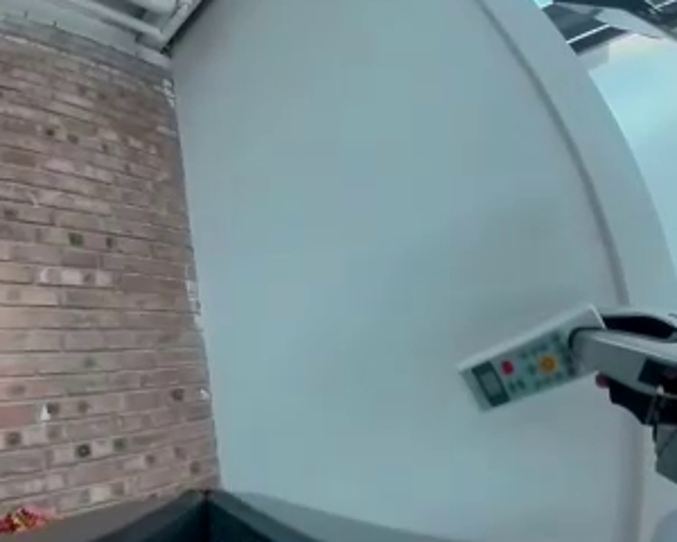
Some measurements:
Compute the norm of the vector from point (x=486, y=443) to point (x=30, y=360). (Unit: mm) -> ~1017mm
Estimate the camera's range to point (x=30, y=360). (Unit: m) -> Point (x=30, y=360) sits about 0.557m away.
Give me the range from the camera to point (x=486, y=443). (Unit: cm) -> I'd say 63.5cm.
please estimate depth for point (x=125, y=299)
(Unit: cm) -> The camera is 84.2cm from point (x=125, y=299).
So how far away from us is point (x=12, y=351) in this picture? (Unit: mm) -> About 525mm.
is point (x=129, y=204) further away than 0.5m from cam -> yes
